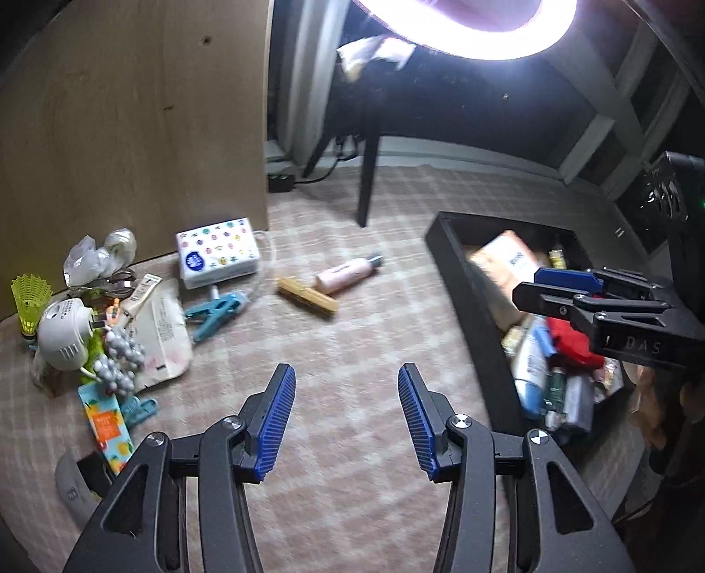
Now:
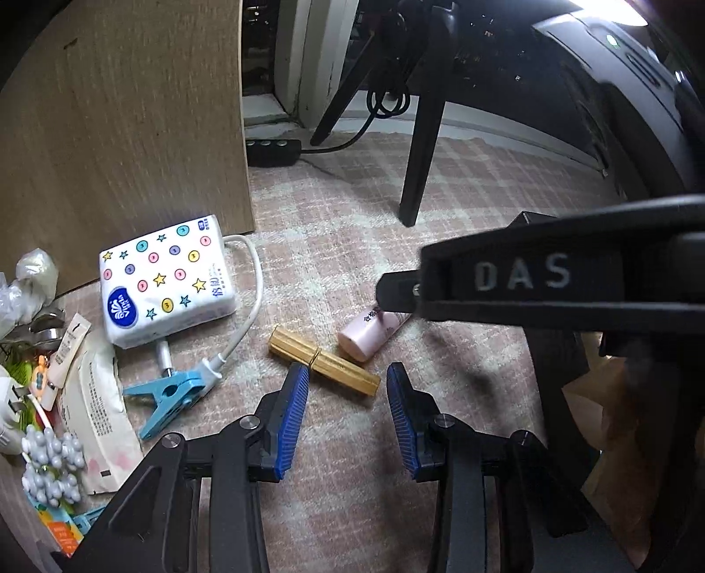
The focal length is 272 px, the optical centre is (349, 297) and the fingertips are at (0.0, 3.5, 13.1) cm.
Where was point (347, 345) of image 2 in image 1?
[320, 285]
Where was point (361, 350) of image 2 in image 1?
[329, 287]
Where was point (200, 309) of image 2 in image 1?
[241, 264]
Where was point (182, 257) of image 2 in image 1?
[231, 238]
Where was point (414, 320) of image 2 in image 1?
[362, 277]
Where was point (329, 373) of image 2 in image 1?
[310, 299]
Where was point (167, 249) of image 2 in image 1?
[222, 233]
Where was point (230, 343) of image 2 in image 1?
[255, 284]
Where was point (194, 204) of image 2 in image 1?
[235, 211]
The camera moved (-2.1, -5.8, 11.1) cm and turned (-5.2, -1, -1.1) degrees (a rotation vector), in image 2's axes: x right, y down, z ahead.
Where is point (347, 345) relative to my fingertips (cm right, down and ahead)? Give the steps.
Match in image 1: (320, 285)
Lens distortion: small
Corrected for the turn = (320, 285) rotated by (5.2, 1, 1.1) degrees = (325, 260)
Disparity in y = 260 - 345 = -85 px
Pixels from centre = 260 - 297 = -37 px
Depth = (focal length * move down - pixels from centre * move ahead) / disparity = (272 * (-5.8) - (-37) * 11.1) / (-85) = (-1577.6 - (-410.7)) / (-85) = -1166.9 / (-85) = 13.7 cm
Right of the camera = (x - centre x) * depth / focal length = (347 - 349) * 13.7 / 272 = -0.1 cm
Down from the camera = (y - centre y) * depth / focal length = (345 - 297) * 13.7 / 272 = 2.4 cm
From the fingertips = (right, down, depth) - fingertips = (-0.1, 2.4, 13.7) - (0.0, 3.5, 13.1) = (-0.1, -1.1, 0.6) cm
Between the fingers? maybe
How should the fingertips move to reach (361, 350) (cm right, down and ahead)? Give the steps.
Match in image 1: (329, 287)
Lens distortion: small
Corrected for the turn = (329, 287) rotated by (5.2, 1, 1.1) degrees = (334, 262)
Disparity in y = 262 - 350 = -88 px
Pixels from centre = 262 - 297 = -35 px
Depth = (focal length * move down - pixels from centre * move ahead) / disparity = (272 * (-5.8) - (-35) * 11.1) / (-88) = (-1577.6 - (-388.5)) / (-88) = -1189.1 / (-88) = 13.5 cm
Right of the camera = (x - centre x) * depth / focal length = (361 - 349) * 13.5 / 272 = 0.6 cm
Down from the camera = (y - centre y) * depth / focal length = (350 - 297) * 13.5 / 272 = 2.6 cm
From the fingertips = (right, down, depth) - fingertips = (0.6, 2.6, 13.5) - (0.0, 3.5, 13.1) = (0.6, -0.9, 0.4) cm
Between the fingers? maybe
